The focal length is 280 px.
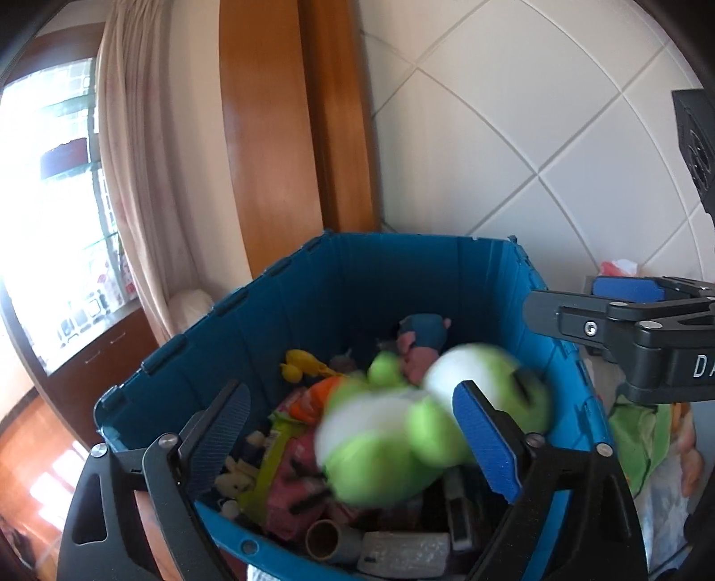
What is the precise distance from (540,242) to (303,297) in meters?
0.582

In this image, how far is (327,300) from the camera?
0.475m

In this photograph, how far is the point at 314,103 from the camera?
0.503 metres

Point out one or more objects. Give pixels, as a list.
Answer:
- pale curtain (134,178)
- blue crate (402,267)
- green frog plush (402,448)

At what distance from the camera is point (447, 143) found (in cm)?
55.1

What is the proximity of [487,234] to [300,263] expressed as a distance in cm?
47.4

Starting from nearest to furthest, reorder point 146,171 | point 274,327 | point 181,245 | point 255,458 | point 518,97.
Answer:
point 255,458
point 274,327
point 518,97
point 146,171
point 181,245

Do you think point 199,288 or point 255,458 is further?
point 199,288

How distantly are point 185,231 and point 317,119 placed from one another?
29.16 inches

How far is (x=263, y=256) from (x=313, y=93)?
17.02 inches

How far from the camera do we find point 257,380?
0.323 meters

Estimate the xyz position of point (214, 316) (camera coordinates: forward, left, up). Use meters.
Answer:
(0.266, 0.153, -0.016)

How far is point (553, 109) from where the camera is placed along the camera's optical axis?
40.3cm

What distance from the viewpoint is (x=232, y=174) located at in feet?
1.965

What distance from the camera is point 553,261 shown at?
0.577m

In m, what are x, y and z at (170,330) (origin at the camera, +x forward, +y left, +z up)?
(0.824, 0.677, -0.107)

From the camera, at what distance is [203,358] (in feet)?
0.818

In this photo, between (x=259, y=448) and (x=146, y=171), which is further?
(x=146, y=171)
